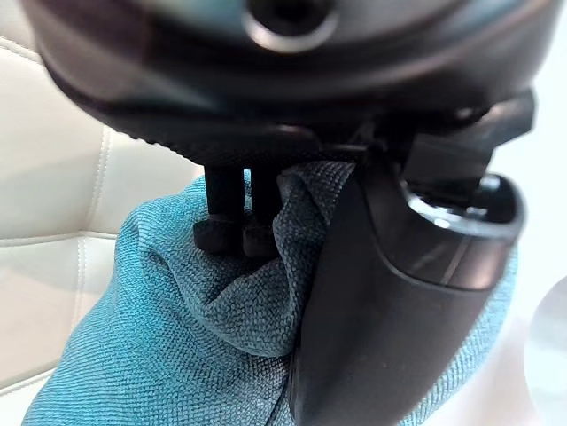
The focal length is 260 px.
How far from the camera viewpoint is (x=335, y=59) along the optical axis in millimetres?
44

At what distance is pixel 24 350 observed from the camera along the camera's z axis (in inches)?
11.96

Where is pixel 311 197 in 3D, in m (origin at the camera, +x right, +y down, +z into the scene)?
(0.004, -0.007, 0.067)

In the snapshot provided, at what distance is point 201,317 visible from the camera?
77mm

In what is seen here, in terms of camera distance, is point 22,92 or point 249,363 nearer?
point 249,363

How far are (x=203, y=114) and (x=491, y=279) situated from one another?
0.062 metres

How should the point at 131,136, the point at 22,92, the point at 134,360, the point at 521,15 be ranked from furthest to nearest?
1. the point at 22,92
2. the point at 134,360
3. the point at 131,136
4. the point at 521,15

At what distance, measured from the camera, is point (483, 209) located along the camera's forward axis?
0.160 feet

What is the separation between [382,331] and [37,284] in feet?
1.336

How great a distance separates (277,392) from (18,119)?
34.4 centimetres

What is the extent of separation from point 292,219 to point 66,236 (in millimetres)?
376

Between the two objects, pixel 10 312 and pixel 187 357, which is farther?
pixel 10 312

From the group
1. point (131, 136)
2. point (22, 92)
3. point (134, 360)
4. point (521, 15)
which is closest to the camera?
point (521, 15)

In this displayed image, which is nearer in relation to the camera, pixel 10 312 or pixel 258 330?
pixel 258 330

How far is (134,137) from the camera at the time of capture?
62mm

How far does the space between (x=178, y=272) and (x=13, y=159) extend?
300mm

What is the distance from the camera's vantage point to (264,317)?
7.0 centimetres

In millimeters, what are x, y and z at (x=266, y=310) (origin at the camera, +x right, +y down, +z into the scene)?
(-8, 22, 70)

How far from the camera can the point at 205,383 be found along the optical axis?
80mm

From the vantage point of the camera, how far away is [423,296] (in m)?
0.048

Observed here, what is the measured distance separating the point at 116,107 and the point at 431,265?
68 mm

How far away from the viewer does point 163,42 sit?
0.144 feet

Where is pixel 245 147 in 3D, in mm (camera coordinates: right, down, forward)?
(-11, -18, 60)
